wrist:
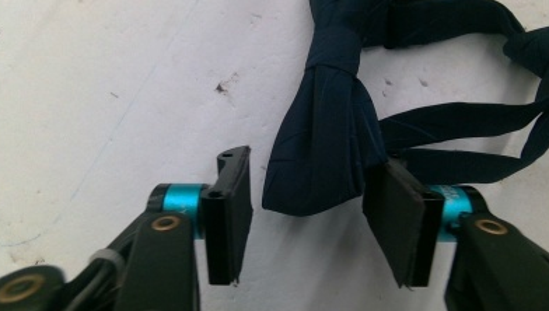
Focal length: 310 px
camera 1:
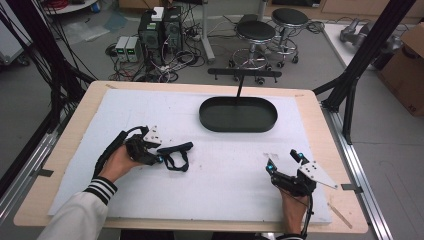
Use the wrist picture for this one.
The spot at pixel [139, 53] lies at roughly 6 inches from the camera.
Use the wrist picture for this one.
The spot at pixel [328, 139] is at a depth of 4 inches.
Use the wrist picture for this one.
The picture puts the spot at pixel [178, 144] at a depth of 6 inches.
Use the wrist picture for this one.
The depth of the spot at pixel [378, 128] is 3 inches.
